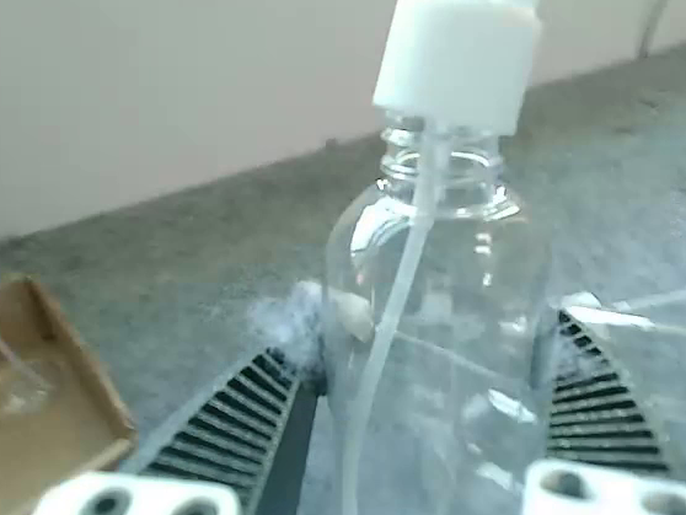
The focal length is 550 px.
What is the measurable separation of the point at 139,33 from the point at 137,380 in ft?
0.802

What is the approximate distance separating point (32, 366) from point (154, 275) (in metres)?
0.089

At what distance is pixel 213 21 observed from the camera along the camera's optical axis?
40.7 centimetres

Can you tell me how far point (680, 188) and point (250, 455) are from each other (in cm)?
39.1

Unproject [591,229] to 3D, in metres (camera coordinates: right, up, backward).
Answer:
(0.160, 0.018, -0.353)

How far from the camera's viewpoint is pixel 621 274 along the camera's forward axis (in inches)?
12.42

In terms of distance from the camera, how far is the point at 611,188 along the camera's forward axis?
1.282ft

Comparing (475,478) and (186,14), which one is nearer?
(475,478)

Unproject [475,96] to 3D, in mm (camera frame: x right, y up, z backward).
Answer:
(19, 23, -79)

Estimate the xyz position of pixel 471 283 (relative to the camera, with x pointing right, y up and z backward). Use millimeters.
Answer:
(22, -4, -96)

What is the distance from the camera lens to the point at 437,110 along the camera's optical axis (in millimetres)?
81

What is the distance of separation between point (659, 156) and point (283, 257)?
299 millimetres

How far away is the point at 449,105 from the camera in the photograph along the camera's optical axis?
80 mm

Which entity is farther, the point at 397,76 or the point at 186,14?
the point at 186,14

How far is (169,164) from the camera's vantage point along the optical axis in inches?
17.32

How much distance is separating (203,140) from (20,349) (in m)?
0.208

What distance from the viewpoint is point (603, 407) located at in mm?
91

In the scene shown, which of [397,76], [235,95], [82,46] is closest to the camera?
[397,76]

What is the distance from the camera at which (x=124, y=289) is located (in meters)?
0.355

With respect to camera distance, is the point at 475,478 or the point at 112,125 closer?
the point at 475,478

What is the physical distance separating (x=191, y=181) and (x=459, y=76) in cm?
40.3

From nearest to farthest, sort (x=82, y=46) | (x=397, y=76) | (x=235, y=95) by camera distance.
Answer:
(x=397, y=76) < (x=82, y=46) < (x=235, y=95)

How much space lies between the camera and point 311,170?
0.461 meters
